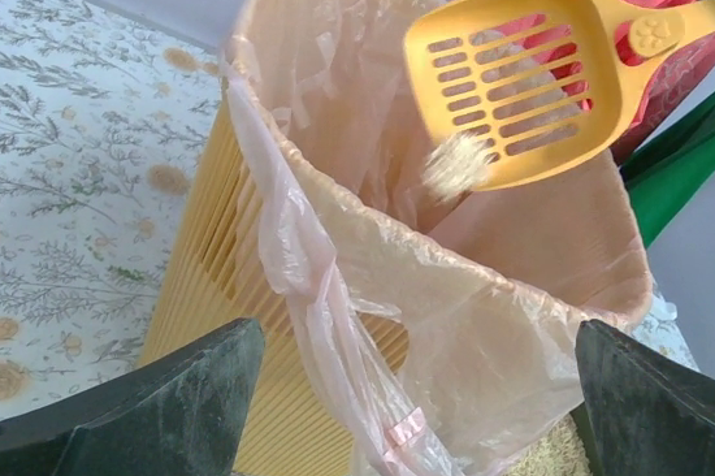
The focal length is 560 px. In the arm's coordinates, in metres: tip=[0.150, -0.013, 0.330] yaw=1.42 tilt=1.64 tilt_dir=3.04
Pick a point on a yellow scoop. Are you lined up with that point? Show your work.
Yellow scoop: at (488, 94)
Spot straight below the gripper: below the image
Error right in the image ≈ 0.052 m
Error up in the image ≈ 0.204 m
Image right, in the arm's axes = (cos(yaw), sin(yaw)) = (cos(1.42), sin(1.42)) = (0.150, 0.989)
Image up, in the arm's axes = (-sin(yaw), cos(yaw)) = (-0.989, 0.150)
Move = error right × image right + error up × image up = 0.052 × (0.150, 0.989) + 0.204 × (-0.989, 0.150) = (-0.194, 0.082) m
Target = tip + move = (0.150, -0.013) + (-0.194, 0.082) = (-0.044, 0.069) m
Distance to move = √((-0.194)² + 0.082²) = 0.211 m
Lined up (within 0.02 m)? 0.211 ≥ 0.02, so no
